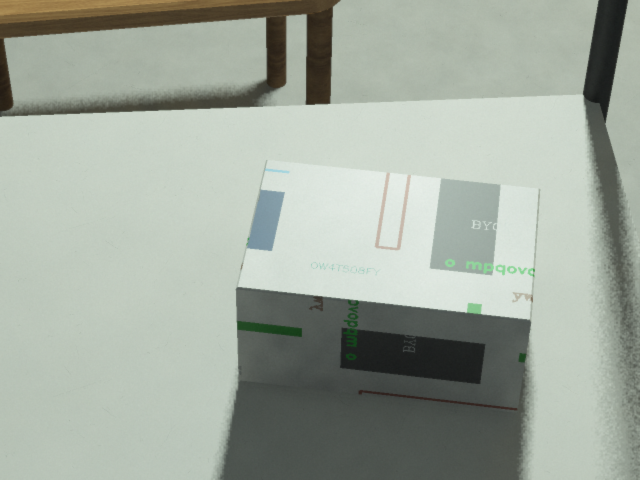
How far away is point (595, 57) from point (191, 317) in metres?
0.246

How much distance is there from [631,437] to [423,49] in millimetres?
1749

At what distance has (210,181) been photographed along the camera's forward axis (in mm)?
809

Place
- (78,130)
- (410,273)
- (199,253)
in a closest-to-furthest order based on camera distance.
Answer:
(410,273), (199,253), (78,130)

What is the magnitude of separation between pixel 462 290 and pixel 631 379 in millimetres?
98

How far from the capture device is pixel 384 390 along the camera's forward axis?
2.343 feet

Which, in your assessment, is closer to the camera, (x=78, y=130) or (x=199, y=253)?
(x=199, y=253)

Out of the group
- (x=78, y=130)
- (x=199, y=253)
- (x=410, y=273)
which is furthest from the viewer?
(x=78, y=130)

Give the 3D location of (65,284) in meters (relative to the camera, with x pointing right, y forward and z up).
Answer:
(-0.115, 0.761, -0.020)

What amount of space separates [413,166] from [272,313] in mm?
160

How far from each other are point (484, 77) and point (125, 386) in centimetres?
171.1

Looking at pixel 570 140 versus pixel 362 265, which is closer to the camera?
pixel 362 265

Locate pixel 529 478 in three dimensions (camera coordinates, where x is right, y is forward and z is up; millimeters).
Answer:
(86, 690, -98)

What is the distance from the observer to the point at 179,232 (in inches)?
30.91

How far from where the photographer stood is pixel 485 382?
0.701 meters

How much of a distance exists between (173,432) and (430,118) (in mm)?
230

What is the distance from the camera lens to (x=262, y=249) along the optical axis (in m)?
0.696

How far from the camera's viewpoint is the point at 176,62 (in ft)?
7.839

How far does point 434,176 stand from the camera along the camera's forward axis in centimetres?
81.4

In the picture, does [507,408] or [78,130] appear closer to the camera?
[507,408]

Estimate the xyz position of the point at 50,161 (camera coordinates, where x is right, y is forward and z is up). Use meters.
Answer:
(-0.131, 0.817, 0.038)

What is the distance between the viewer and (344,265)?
69.0 centimetres

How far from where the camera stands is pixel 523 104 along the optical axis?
852 mm
